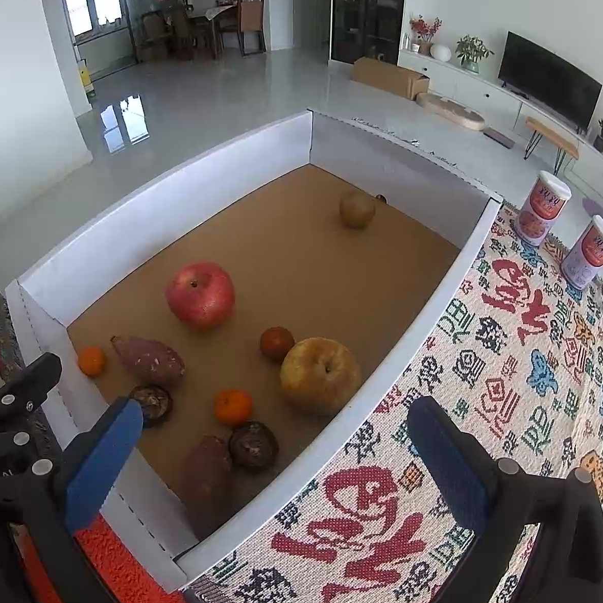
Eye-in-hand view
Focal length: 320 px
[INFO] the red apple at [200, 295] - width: 0.062 m
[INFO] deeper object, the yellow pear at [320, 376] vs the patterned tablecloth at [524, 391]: The patterned tablecloth
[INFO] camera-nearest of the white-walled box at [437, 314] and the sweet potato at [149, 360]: The white-walled box
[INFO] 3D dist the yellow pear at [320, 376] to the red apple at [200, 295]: 0.120 m
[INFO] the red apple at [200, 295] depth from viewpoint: 0.262 m
